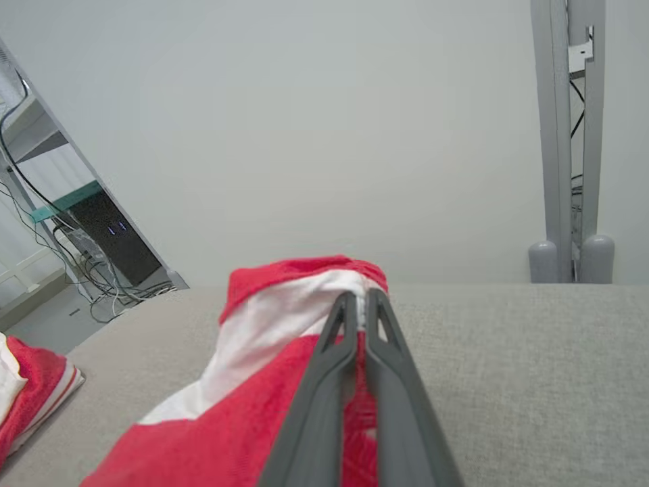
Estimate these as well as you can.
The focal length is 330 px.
Prompt: How far is pixel (x=83, y=347) from where the picture was taken?
A) 9.0 inches
B) 18.8 inches
Response: B

Prompt: From the camera's point of view, how much farther is pixel (x=250, y=184) than pixel (x=475, y=335)?
A) 9.0 inches
B) 18.4 inches
Response: B

Prompt: Now determine: pixel (x=71, y=25) or pixel (x=152, y=333), which is farther from the camera?
A) pixel (x=71, y=25)
B) pixel (x=152, y=333)
Response: A

Prompt: What's the camera depth reading for pixel (x=513, y=149)?
A) 1.8 inches
B) 16.9 inches
C) 7.9 inches
D) 3.7 inches
Response: B

